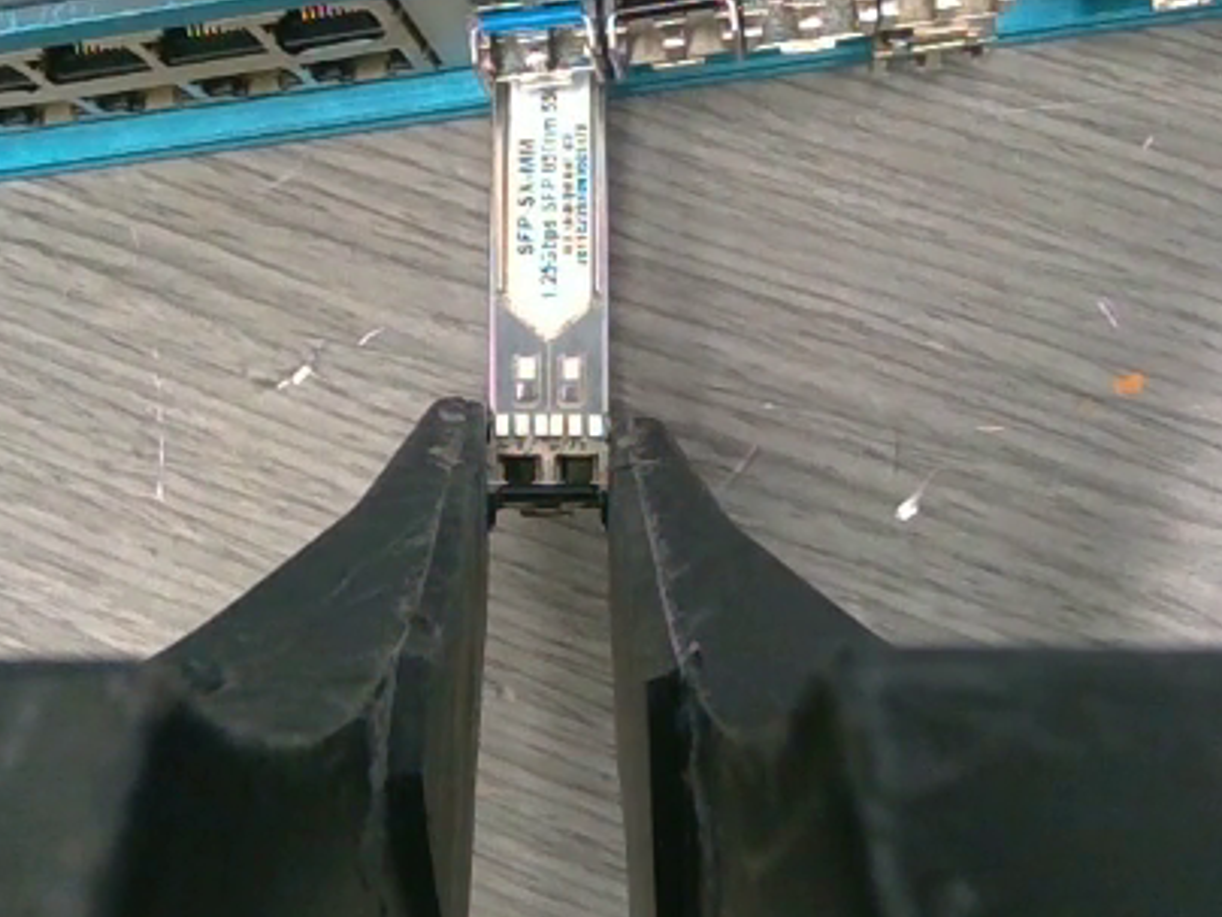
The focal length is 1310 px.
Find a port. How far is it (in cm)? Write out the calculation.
Pixel: (669, 1)
Edge pixels: (610, 21), (733, 6)
Size in pixels = √((733 - 610)² + (21 - 6)²) = 124 px
Real size ≈ 1.3 cm
Depth = focal length × real size / size in pixels = 1310 × 1.3 / 124 = 13.7 cm
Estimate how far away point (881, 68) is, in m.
0.150
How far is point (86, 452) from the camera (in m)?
0.171
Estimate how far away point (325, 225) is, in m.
0.171
